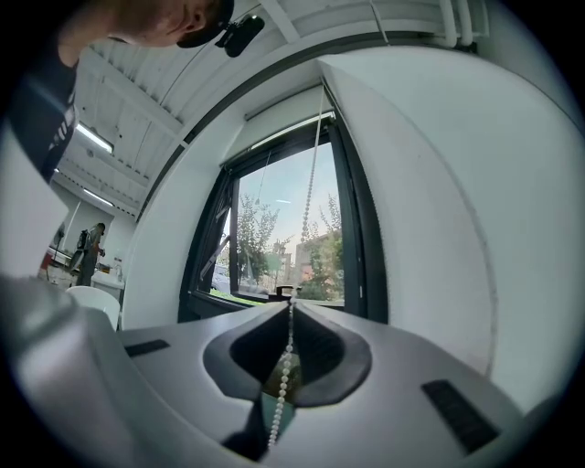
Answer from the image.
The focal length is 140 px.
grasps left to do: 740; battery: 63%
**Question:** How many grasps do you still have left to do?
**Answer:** 740 grasps

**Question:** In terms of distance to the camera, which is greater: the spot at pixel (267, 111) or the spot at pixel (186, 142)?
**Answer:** the spot at pixel (186, 142)

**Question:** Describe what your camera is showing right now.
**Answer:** A gripper is in front of a dark-framed window with a beaded chain hanging down, while a person leans in at the upper left and another stands in the background of a white room.

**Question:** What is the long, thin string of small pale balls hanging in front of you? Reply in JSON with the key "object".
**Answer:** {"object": "beaded chain"}

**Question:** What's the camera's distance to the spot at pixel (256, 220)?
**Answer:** 73.2 centimetres

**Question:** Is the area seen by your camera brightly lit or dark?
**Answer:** It is fairly bright, with daylight coming in and ceiling lights on, though the corners of the image are black.

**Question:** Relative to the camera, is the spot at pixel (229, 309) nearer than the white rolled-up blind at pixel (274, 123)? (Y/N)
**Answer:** Y

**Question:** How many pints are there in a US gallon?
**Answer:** There are 8 pints in a US gallon.

